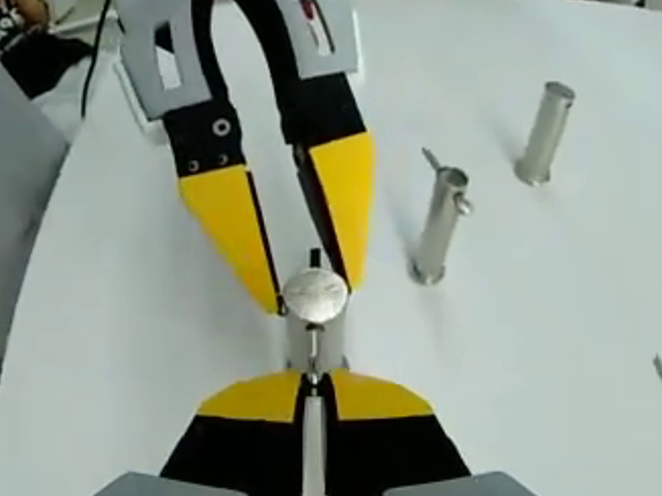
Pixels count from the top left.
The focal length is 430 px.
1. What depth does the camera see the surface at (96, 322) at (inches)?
7.4
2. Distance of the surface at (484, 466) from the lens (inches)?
5.9
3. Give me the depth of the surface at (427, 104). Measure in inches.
12.3
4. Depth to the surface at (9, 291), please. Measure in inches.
8.4
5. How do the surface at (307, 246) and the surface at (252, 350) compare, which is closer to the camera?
surface at (252, 350)
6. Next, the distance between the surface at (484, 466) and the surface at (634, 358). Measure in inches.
3.9
